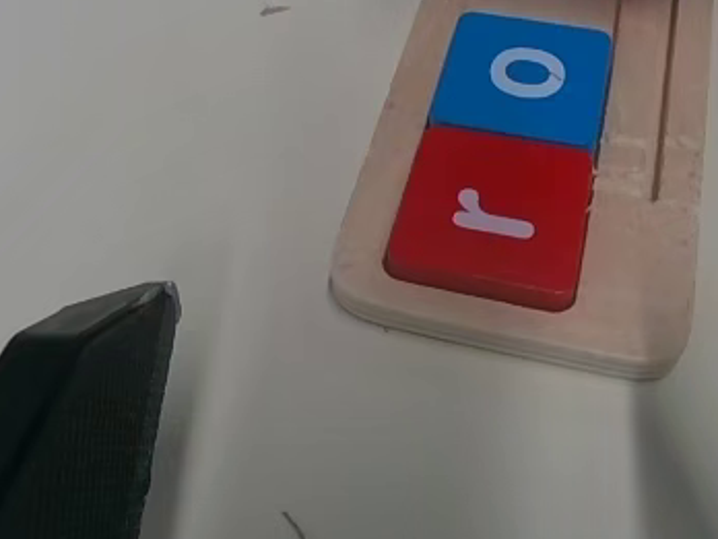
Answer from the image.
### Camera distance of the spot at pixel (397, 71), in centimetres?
about 16.4 centimetres

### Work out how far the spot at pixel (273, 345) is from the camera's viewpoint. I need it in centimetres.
about 14.0 centimetres

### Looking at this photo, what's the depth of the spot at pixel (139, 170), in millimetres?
about 163 millimetres

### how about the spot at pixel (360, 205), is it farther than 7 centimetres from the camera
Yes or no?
yes

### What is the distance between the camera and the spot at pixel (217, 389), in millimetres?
about 136 millimetres

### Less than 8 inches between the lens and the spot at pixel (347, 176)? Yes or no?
yes

